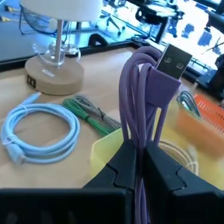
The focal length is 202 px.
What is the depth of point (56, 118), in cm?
41.2
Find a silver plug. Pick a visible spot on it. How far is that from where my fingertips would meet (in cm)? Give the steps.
Where the fingertips would meet: at (136, 149), depth ≈ 11.0 cm
Silver plug: at (175, 60), depth ≈ 10.0 cm
Forward = object depth - fingertip depth = 10.0 - 11.0 = -1.0 cm
Right of the fingertips ≈ 1.8 cm
Down from the fingertips ≈ -4.6 cm
Distance = √(forward² + right² + down²) = √((-1.0)² + 1.8² + (-4.6)²) = 5.0 cm
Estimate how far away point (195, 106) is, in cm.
45.5
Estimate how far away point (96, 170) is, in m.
0.301
